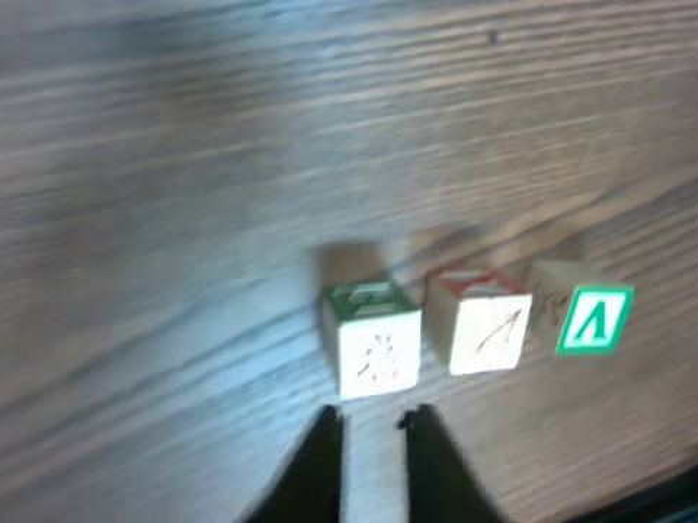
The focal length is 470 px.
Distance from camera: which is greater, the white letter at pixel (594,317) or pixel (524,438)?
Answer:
pixel (524,438)
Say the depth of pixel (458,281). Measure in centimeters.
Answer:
approximately 18.6 centimeters
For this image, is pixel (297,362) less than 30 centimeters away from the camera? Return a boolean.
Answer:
true
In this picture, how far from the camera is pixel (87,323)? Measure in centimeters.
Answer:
approximately 16.9 centimeters
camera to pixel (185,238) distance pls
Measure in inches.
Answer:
approximately 6.5 inches
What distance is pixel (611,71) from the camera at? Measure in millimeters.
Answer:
approximately 180 millimeters
